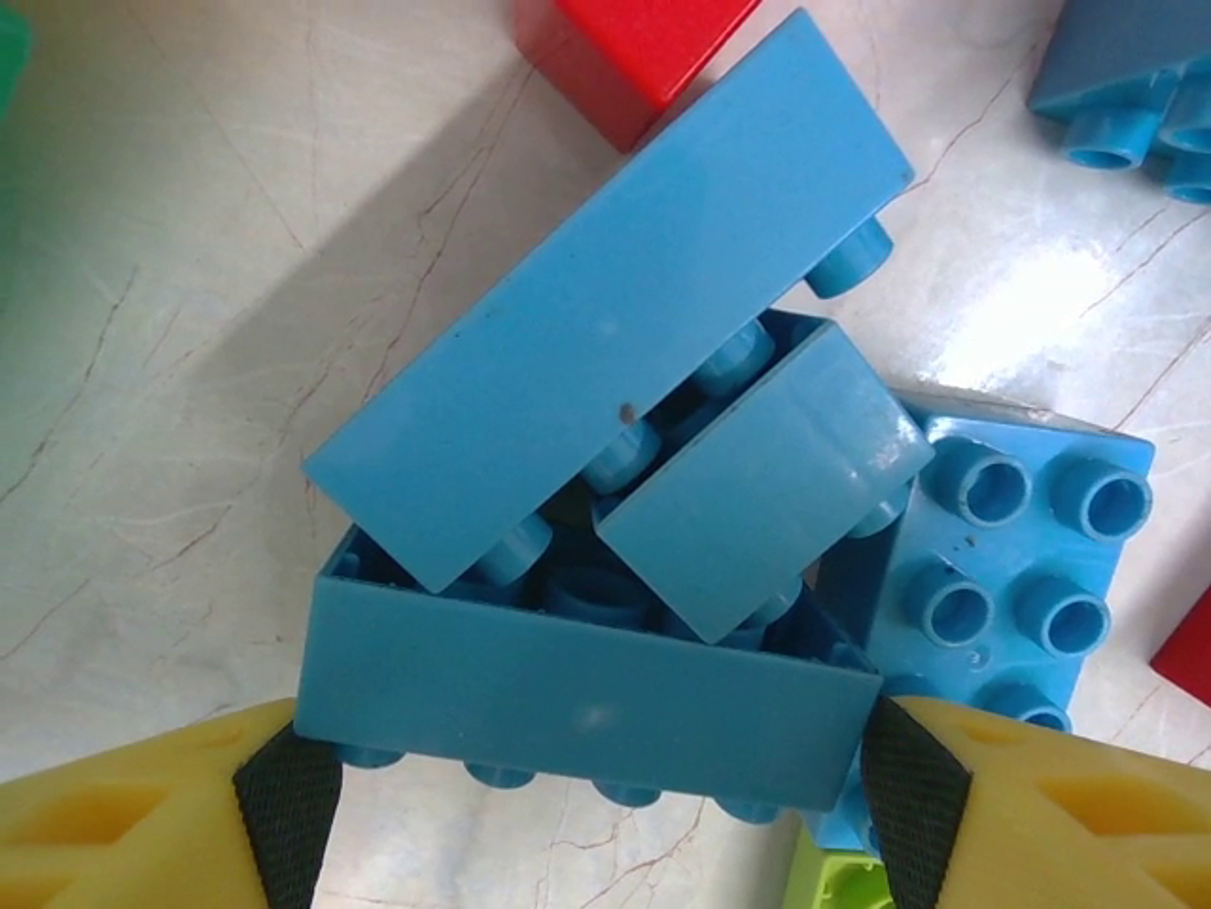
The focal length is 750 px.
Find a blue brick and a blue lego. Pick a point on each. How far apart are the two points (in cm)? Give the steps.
Blue brick: at (759, 491), depth ≈ 7.6 cm
Blue lego: at (750, 197), depth ≈ 6.9 cm
Difference in the image plane ≈ 2.8 cm
Depth difference = 7.6 − 6.9 = 0.7 cm
Total distance = √(difference in the image plane² + depth difference²) = √(2.8² + 0.7²) = 2.9 cm
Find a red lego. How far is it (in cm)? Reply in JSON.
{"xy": [619, 57], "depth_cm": 6.5}
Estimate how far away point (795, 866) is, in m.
0.123
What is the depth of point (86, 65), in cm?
8.9
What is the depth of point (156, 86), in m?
0.090
